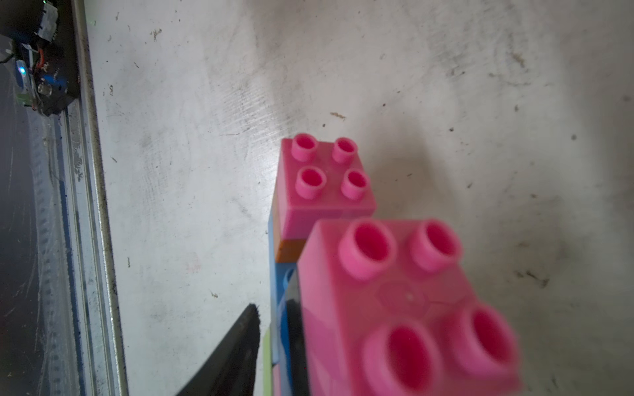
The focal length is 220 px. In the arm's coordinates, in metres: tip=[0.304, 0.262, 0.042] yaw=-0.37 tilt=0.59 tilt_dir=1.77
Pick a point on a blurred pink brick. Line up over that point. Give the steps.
Blurred pink brick: at (394, 309)
Spot straight below the gripper: (344, 288)
Error right in the picture: about 0.030 m
Error up in the picture: about 0.027 m (measured parallel to the ground, though from here the point appears below the landing spot)
Picture right, in the arm's axes = (cos(yaw), sin(yaw)) = (cos(-0.37), sin(-0.37)) = (0.932, -0.362)
Picture up, in the arm's axes = (-sin(yaw), cos(yaw)) = (0.362, 0.932)
Move = error right * picture right + error up * picture up = 0.030 * (0.932, -0.362) + 0.027 * (0.362, 0.932) = (0.038, 0.014) m
Goal = tip + move = (0.304, 0.262) + (0.038, 0.014) = (0.342, 0.276) m
Length of the move = sqrt(0.038^2 + 0.014^2) = 0.040 m
Lined up to begin with (within 0.02 m)? 0.040 >= 0.02, so no
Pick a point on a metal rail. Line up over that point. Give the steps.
Metal rail: at (93, 206)
Spot straight below the gripper: (344, 288)
Error right in the picture: about -0.257 m
Error up in the picture: about 0.040 m
Picture right, in the arm's axes = (cos(yaw), sin(yaw)) = (cos(-0.37), sin(-0.37)) = (0.932, -0.362)
Picture up, in the arm's axes = (-sin(yaw), cos(yaw)) = (0.362, 0.932)
Move = error right * picture right + error up * picture up = -0.257 * (0.932, -0.362) + 0.040 * (0.362, 0.932) = (-0.225, 0.130) m
Goal = tip + move = (0.304, 0.262) + (-0.225, 0.130) = (0.079, 0.392) m
Length of the move = sqrt((-0.225)^2 + 0.130^2) = 0.260 m
Lined up to begin with (within 0.02 m)? 0.260 >= 0.02, so no
